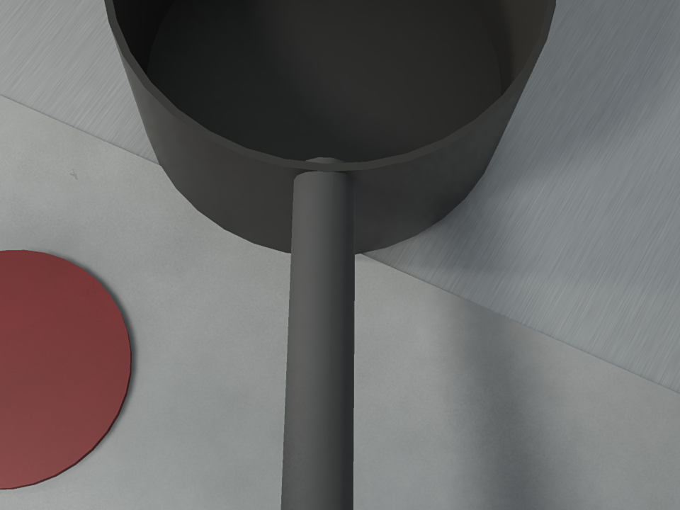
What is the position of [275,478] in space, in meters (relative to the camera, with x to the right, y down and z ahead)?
(-0.026, 0.089, 0.453)

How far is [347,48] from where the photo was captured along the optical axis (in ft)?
1.692

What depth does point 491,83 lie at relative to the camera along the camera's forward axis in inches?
20.18

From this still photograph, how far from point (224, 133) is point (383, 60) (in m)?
0.080

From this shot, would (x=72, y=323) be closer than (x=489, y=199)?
Yes

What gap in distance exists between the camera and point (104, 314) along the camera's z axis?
46.9 cm

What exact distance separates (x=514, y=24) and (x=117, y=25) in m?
0.171

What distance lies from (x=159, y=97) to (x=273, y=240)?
0.311 feet

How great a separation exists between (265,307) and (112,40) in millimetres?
146

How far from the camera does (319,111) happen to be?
0.504m

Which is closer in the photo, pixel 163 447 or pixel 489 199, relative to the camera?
pixel 163 447

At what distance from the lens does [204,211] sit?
0.484 metres

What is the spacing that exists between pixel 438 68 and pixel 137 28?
135 millimetres

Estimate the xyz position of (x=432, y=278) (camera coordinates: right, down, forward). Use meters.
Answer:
(0.039, 0.010, 0.486)

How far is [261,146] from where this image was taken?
49.7 cm

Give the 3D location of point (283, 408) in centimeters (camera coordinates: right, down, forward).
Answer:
(-2.3, 6.2, 46.3)

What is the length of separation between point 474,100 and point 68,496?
9.53 inches

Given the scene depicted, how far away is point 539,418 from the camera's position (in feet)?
1.527

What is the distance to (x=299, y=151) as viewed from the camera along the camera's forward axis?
1.632ft

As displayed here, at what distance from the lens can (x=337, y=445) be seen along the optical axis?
0.346m
